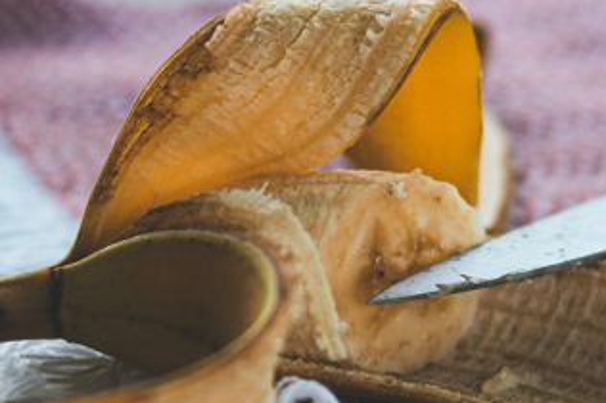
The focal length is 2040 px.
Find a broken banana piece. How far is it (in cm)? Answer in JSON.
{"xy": [384, 256], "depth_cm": 33.9}
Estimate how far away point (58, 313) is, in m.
0.336
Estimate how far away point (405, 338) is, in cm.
34.3
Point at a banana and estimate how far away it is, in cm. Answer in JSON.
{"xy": [190, 286], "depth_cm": 32.3}
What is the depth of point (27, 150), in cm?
47.7
